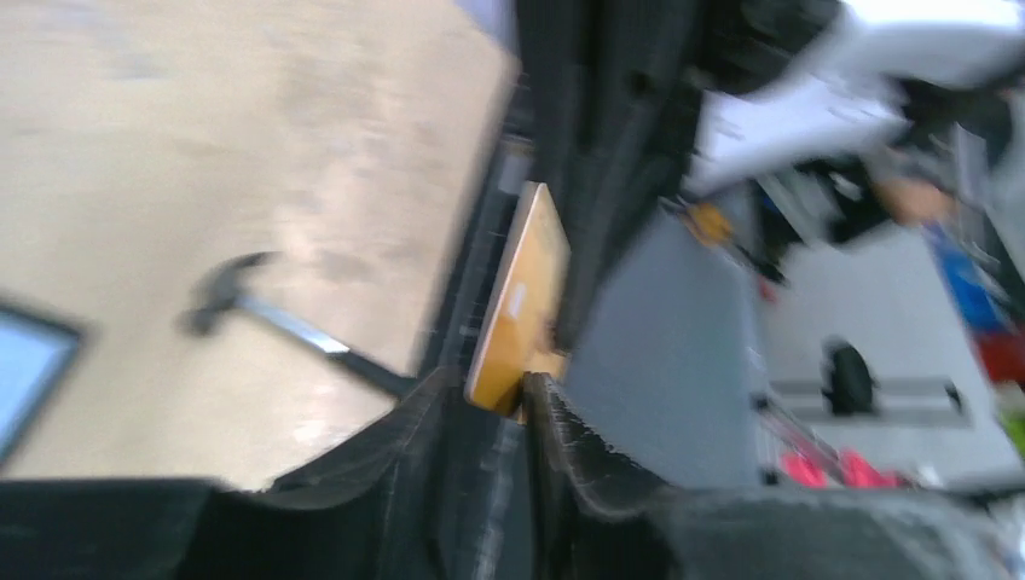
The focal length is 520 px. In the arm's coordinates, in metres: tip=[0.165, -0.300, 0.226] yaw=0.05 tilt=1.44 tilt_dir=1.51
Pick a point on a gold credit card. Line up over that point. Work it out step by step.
Gold credit card: at (522, 284)
Spot straight below the gripper: (255, 494)
Offset right in the picture ≈ -0.012 m, after correcting for the viewing angle (in raw pixels, the point is right of the landing spot)
Offset up in the picture ≈ 0.014 m
Picture right, in the arm's axes = (cos(yaw), sin(yaw)) = (cos(0.05), sin(0.05)) = (0.999, 0.050)
Picture up, in the arm's axes = (-sin(yaw), cos(yaw)) = (-0.050, 0.999)
Move = offset right × picture right + offset up × picture up = -0.012 × (0.999, 0.050) + 0.014 × (-0.050, 0.999) = (-0.013, 0.013) m
Goal = tip + move = (0.165, -0.300) + (-0.013, 0.013) = (0.152, -0.287) m
Distance to move = √((-0.013)² + 0.013²) = 0.018 m
Lined up before the move (within 0.02 m)? 0.018 < 0.02, so yes
